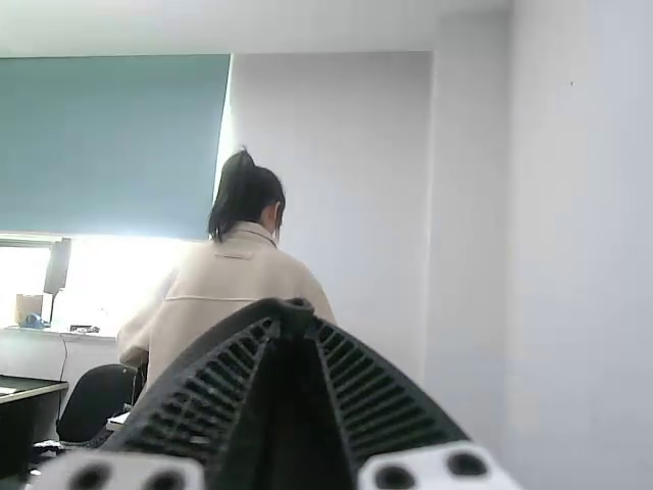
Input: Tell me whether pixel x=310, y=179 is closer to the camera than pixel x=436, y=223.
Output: No
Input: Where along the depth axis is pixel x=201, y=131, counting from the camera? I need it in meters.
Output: Approximately 2.23 metres
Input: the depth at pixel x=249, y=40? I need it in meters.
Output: Approximately 2.11 metres
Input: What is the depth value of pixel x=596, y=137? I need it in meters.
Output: Approximately 1.12 metres
